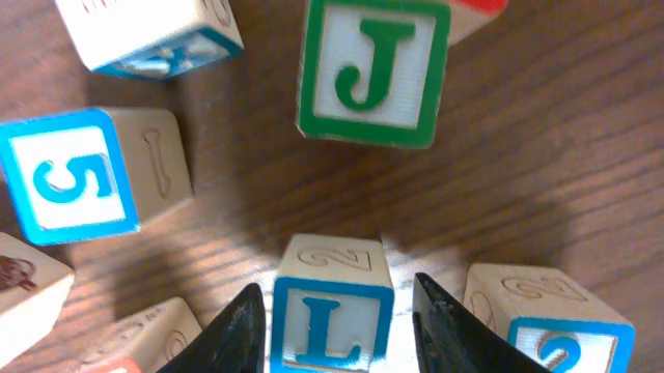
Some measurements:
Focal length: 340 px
how far away is point (36,164) from the camera in this shot
I need it in cm. Answer in a sentence. That's 7.9 cm.
Roughly how much farther back than point (56,202) is point (620,191), in cm? Tell me briefly. 2.3 cm more distance.
From the camera, how far is point (240,233), in cm? Answer in a sentence. It's roughly 11.3 cm from the lens.
Work out how far point (54,249) is from point (56,202). I need it in cm. Tell me briefly. Roughly 5.1 cm in a straight line.
